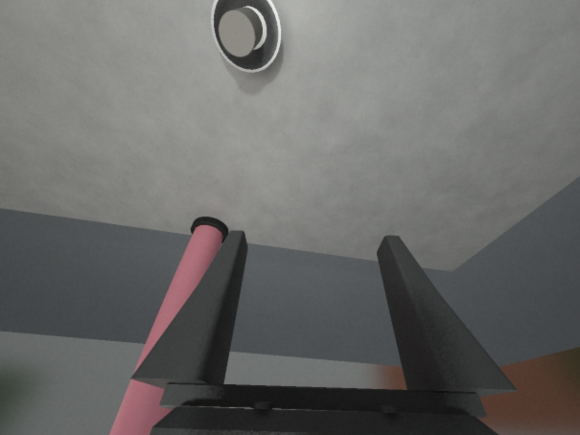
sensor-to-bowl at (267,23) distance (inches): 11.2
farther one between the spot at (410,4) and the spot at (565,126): spot at (565,126)
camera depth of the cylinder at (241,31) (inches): 9.6
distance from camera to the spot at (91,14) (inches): 11.6
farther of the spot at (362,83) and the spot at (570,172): spot at (570,172)
